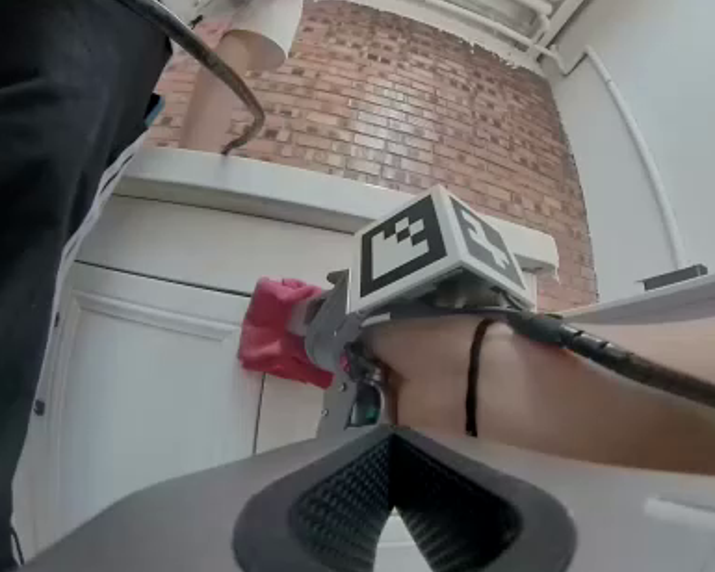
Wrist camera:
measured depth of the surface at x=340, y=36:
107.8cm
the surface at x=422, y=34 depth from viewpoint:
119.7cm
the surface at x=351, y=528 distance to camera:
7.5cm
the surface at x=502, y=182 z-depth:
100.7cm
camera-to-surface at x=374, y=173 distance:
90.7cm
